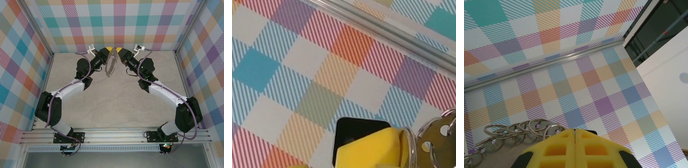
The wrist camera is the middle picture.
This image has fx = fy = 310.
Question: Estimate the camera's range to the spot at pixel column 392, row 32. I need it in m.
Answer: 0.79

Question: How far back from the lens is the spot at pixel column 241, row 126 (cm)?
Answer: 71

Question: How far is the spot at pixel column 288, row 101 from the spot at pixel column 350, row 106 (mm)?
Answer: 148

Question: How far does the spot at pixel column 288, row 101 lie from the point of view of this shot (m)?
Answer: 0.74

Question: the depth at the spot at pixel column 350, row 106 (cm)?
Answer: 75

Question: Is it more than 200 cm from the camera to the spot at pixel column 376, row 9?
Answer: no

